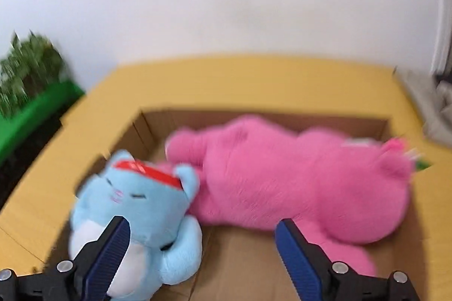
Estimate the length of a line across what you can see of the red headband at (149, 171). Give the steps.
Real span ≈ 7.7 cm
Endpoints: (118, 161), (180, 182)
Span in pixels = √((180 − 118)² + (182 − 161)²) = 65 px
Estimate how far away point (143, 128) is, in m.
0.428
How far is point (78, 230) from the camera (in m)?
0.226
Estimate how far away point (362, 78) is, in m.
0.536
